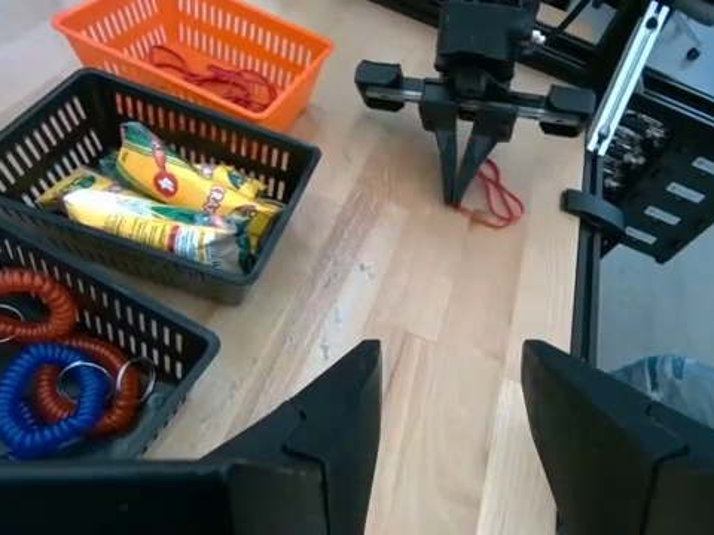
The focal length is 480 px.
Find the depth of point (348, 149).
Approx. 395 mm.

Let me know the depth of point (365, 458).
Approx. 83 mm.

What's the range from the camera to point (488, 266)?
Approx. 349 mm.

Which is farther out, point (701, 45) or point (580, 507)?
Point (701, 45).

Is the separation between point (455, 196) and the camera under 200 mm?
No.

